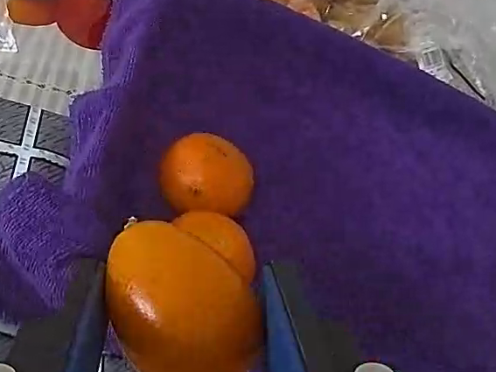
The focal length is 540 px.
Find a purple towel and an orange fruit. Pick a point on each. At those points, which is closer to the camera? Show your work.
Purple towel: at (402, 195), depth ≈ 29.4 cm
Orange fruit: at (203, 171), depth ≈ 22.0 cm
Comparison: 22.0 < 29.4
Closer to the camera: orange fruit
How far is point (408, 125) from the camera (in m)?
0.332
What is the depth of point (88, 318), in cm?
9.6
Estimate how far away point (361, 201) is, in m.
0.280
